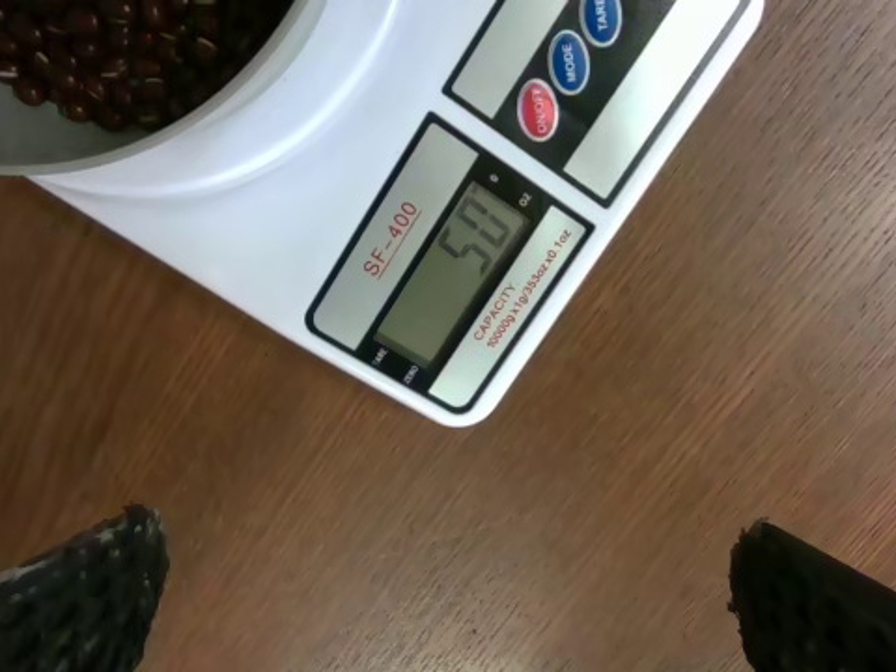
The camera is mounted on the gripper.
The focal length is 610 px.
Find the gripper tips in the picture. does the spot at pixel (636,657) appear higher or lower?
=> The spot at pixel (636,657) is lower in the picture.
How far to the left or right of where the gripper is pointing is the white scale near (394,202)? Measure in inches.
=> 0.7 inches left to line up with the white scale near (394,202).
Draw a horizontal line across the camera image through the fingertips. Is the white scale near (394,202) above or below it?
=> The white scale near (394,202) appears above the fingertips in the camera image.
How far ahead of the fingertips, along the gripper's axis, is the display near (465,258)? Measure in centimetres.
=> 9.3 centimetres in the pointing direction.
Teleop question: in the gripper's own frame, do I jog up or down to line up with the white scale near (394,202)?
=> For pointing at the white scale near (394,202), the required vertical shift in the gripper's frame is up.
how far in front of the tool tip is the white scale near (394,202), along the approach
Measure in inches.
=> I'd say 3.7 inches.
